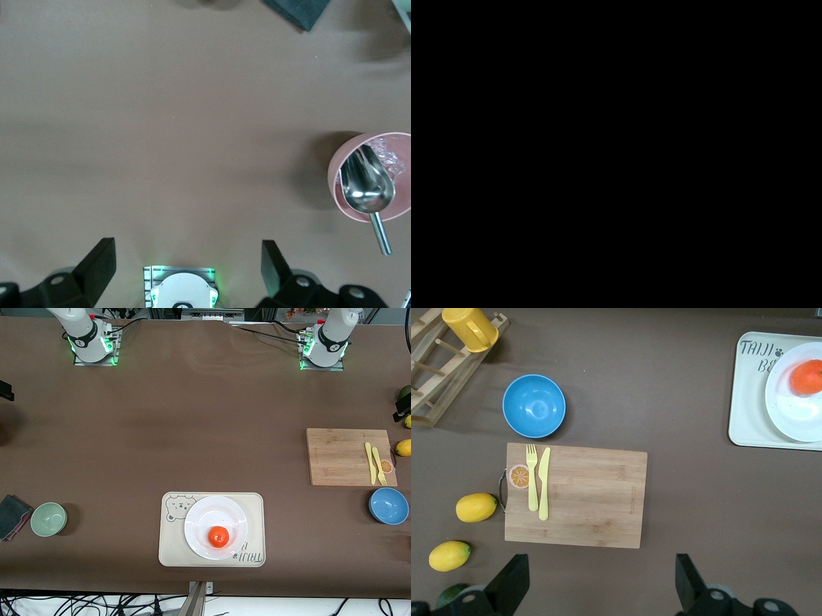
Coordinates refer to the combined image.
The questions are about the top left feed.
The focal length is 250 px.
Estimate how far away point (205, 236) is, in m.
0.63
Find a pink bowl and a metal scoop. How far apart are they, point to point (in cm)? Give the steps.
Pink bowl: at (341, 187), depth ≈ 54.4 cm
Metal scoop: at (366, 189), depth ≈ 51.8 cm
Gap across the image ≈ 4.1 cm
Depth gap = 54.4 - 51.8 = 2.6 cm
Distance = √(gap across the image² + depth gap²) = √(4.1² + 2.6²) = 4.9 cm
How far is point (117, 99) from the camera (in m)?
0.51
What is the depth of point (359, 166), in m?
0.53
